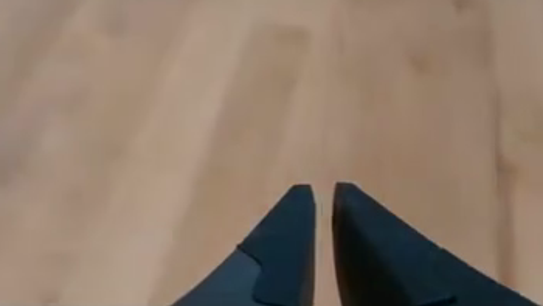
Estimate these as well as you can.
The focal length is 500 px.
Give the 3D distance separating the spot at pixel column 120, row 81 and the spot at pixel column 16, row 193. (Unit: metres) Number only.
0.102
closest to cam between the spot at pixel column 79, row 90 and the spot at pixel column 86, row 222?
spot at pixel column 86, row 222
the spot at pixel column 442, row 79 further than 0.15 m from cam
yep
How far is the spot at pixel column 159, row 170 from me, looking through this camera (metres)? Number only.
0.316
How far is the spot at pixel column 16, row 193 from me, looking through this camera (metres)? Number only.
0.305
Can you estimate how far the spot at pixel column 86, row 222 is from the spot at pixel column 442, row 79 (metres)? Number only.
0.261
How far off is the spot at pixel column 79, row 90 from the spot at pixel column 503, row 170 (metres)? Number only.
0.290
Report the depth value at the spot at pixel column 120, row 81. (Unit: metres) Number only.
0.356
